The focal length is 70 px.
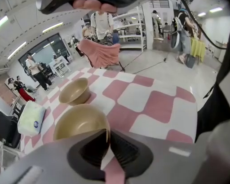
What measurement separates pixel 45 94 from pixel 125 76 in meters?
3.071

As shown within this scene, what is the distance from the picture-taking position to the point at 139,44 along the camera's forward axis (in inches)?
96.24

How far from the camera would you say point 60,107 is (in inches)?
8.38

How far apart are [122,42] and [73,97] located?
4.128m

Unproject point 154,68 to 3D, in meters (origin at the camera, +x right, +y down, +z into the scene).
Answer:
(0.909, -0.542, 1.424)

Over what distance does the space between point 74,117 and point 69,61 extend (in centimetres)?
561.9

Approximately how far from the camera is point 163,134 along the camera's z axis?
0.105m

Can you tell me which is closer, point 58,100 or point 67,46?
point 58,100

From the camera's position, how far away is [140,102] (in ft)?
0.543

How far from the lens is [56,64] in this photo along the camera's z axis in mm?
1967

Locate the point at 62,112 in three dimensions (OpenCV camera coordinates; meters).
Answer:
(-0.187, 0.073, 0.191)

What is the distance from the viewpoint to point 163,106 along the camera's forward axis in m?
0.144

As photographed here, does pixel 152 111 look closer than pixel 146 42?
Yes

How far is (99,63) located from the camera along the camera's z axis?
46.92 inches

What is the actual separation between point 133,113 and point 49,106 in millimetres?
357

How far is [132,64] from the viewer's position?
66.35 inches

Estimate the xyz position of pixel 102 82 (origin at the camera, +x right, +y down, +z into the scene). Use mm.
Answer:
(-49, -36, 256)

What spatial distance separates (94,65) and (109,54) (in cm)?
36.0

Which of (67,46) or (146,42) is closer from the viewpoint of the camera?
(146,42)

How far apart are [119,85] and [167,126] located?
171 mm

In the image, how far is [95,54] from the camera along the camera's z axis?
1.071m

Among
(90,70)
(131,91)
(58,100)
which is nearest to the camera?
(131,91)

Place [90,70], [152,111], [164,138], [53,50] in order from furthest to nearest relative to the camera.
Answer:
1. [53,50]
2. [90,70]
3. [152,111]
4. [164,138]
